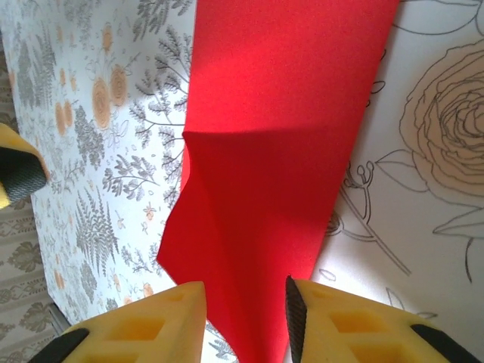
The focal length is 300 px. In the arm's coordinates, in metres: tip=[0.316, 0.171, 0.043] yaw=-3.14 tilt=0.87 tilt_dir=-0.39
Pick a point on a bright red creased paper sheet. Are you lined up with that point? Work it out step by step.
Bright red creased paper sheet: at (284, 68)
Spot straight below the gripper: (306, 264)
Gap right in the image ≈ -0.010 m
Gap up in the image ≈ 0.074 m
Image right, in the arm's axes = (cos(yaw), sin(yaw)) = (cos(-3.14), sin(-3.14)) = (-1.000, -0.002)
Image up, in the arm's axes = (-sin(yaw), cos(yaw)) = (0.002, -1.000)
Move = gap right · image right + gap up · image up = -0.010 · (-1.000, -0.002) + 0.074 · (0.002, -1.000) = (0.010, -0.074) m
New position = tip + move = (0.316, 0.171) + (0.010, -0.074) = (0.326, 0.097) m
Length of the move = √(0.010² + (-0.074)²) = 0.075 m
Lined up (within 0.02 m)? 0.075 ≥ 0.02, so no
